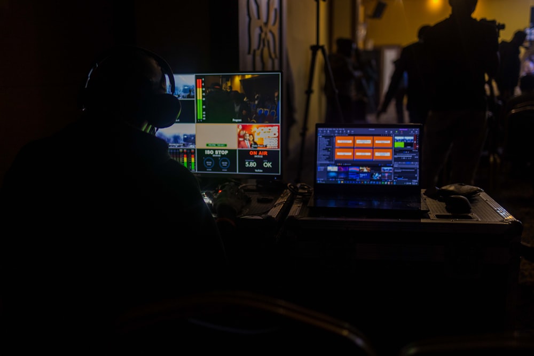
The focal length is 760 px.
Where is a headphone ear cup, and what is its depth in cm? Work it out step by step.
Location: (161, 110)
Endpoints: (139, 114), (181, 106)
Size in pixels = √((181 − 139)² + (114 − 106)²) = 43 px
Actual size ≈ 10.6 cm
Depth = focal length × actual size ÷ size in pixels = 760 × 10.6 ÷ 43 = 187.3 cm
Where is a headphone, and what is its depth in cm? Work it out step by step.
Location: (132, 94)
Endpoints: (89, 72), (181, 109)
Size in pixels = √((181 − 89)² + (109 − 72)²) = 99 px
Actual size ≈ 24.0 cm
Depth = focal length × actual size ÷ size in pixels = 760 × 24.0 ÷ 99 = 184.2 cm
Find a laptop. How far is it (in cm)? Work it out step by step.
Location: (368, 171)
Endpoints: (314, 171), (420, 171)
Size in pixels = 420 − 314 = 106 px
Actual size ≈ 33.2 cm
Depth = focal length × actual size ÷ size in pixels = 760 × 33.2 ÷ 106 = 238.0 cm
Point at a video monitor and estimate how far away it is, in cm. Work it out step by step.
Location: (227, 125)
Endpoints: (159, 129), (280, 135)
Size in pixels = √((280 − 159)² + (135 − 129)²) = 121 px
Actual size ≈ 40.5 cm
Depth = focal length × actual size ÷ size in pixels = 760 × 40.5 ÷ 121 = 254.4 cm
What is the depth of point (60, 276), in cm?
167.9
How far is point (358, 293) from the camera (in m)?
2.239
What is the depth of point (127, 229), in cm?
167.5
